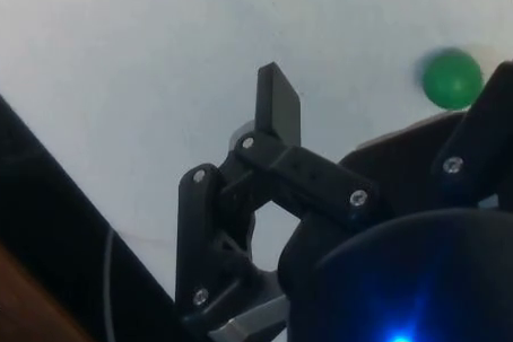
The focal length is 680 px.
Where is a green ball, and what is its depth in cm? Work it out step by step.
Location: (452, 82)
Edge pixels: (432, 100), (473, 59)
Span in the image = sqrt((473 - 432)^2 + (100 - 59)^2) = 58 px
Actual span: about 4.1 cm
Distance = focal length * actual span / span in the image = 680 * 4.1 / 58 = 48.1 cm
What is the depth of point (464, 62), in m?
0.49
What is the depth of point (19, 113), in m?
0.62
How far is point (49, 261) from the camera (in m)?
0.86
